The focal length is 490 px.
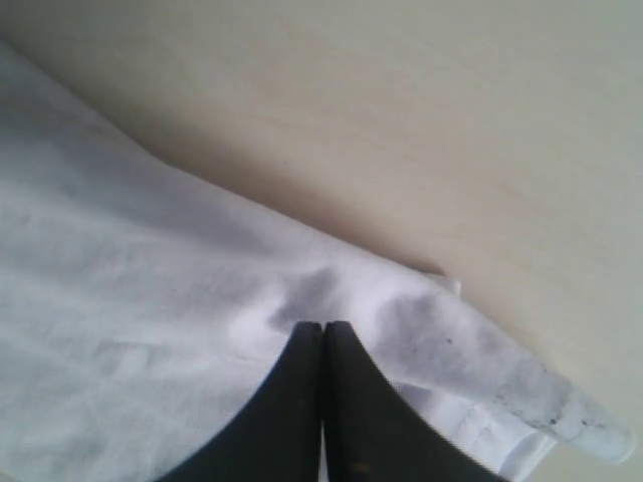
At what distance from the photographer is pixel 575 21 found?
0.449 ft

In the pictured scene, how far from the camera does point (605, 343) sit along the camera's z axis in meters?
0.163

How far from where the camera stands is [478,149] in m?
0.152

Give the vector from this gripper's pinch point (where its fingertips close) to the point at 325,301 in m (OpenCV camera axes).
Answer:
(0.000, -0.006, 0.044)

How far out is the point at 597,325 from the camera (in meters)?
0.162

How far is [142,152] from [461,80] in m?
0.105

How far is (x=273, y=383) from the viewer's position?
3.44 inches

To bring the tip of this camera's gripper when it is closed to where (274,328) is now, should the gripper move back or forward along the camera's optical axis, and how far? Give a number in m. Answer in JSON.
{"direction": "forward", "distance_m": 0.046}

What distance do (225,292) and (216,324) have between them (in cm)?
1.2

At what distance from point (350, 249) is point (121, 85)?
0.310 ft

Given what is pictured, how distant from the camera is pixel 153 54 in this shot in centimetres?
16.2

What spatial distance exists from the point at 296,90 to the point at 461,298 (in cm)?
8.7

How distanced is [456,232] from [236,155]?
0.254 ft

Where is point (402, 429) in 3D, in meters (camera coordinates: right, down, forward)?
(0.012, 0.031, 0.074)

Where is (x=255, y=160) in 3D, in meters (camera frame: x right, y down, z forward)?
(-0.022, -0.020, 0.167)

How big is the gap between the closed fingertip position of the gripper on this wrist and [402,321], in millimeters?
49

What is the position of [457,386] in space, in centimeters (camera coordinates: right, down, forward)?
(4.5, 5.4, 16.3)

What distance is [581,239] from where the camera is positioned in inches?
6.08

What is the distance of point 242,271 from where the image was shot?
0.164 m

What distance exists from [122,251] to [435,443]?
12.9 centimetres

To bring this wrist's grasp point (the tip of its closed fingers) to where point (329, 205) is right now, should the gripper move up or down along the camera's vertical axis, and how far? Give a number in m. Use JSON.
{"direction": "up", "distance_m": 0.038}

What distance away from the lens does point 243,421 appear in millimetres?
75
